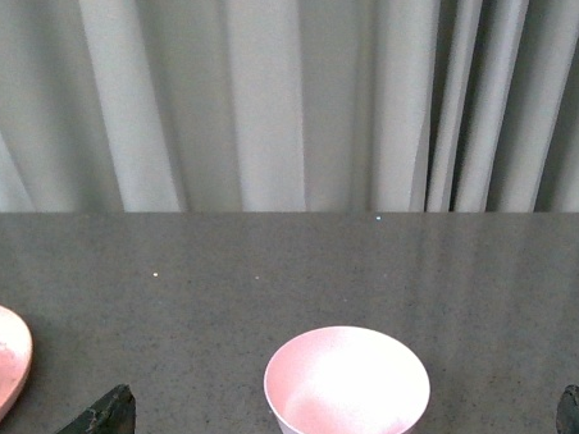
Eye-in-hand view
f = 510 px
Distance between end-effector fingertips and the bowl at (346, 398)? 336 mm
